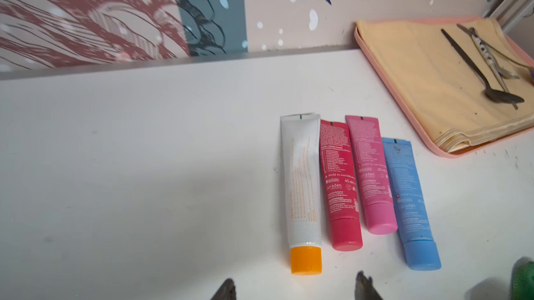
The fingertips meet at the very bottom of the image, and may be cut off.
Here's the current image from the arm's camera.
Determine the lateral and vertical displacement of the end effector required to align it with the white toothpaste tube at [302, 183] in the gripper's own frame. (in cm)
right: 1.0 / down: 2.3

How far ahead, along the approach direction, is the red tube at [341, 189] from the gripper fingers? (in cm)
12.2

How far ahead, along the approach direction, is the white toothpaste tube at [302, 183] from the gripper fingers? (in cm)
12.2

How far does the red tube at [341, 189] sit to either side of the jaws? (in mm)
right: 49

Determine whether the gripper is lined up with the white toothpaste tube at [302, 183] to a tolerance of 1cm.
No

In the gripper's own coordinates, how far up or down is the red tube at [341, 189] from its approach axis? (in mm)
down: 31

